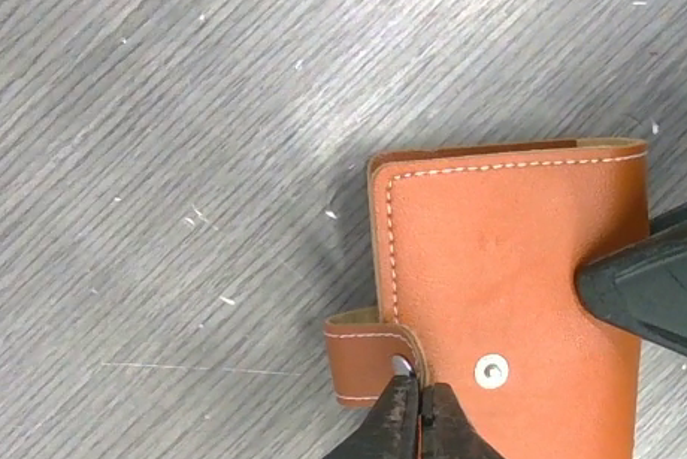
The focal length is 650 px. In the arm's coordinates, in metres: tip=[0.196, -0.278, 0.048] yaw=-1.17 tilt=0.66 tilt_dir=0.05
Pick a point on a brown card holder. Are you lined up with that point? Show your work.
Brown card holder: pixel (495, 217)
Spot straight below the gripper: (386, 349)
Offset right in the picture ≈ 0.020 m
Offset up in the picture ≈ 0.039 m
Picture right, in the arm's axes = (cos(yaw), sin(yaw)) = (cos(-1.17), sin(-1.17)) = (0.390, -0.921)
Picture up, in the arm's axes = (-sin(yaw), cos(yaw)) = (0.921, 0.390)
Move = offset right · picture right + offset up · picture up = 0.020 · (0.390, -0.921) + 0.039 · (0.921, 0.390) = (0.044, -0.003) m
New position = tip + move = (0.196, -0.278) + (0.044, -0.003) = (0.240, -0.281) m
Length of the move = √(0.044² + (-0.003)²) = 0.044 m
Lined up (within 0.02 m)? 0.044 ≥ 0.02, so no
